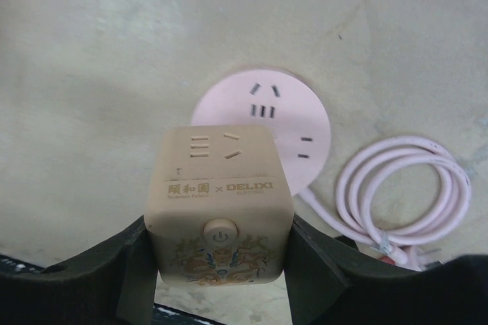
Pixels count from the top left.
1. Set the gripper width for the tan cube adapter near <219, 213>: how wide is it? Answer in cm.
5.6 centimetres
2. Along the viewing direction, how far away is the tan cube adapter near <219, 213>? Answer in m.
0.110 metres
